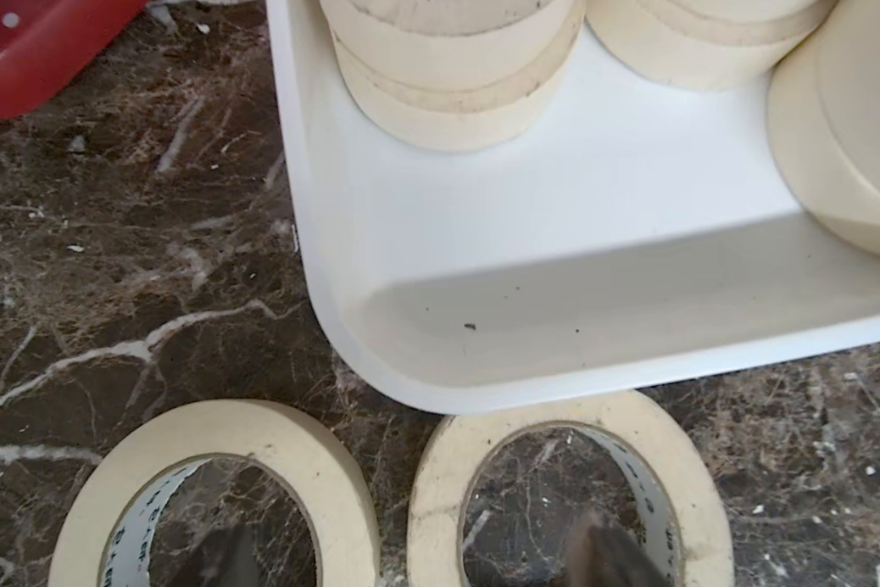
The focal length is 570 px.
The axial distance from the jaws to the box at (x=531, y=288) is 15.7 centimetres.
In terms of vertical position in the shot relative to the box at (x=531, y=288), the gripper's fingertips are further down.
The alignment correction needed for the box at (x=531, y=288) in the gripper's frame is 5.3 centimetres right and 5.0 centimetres down.
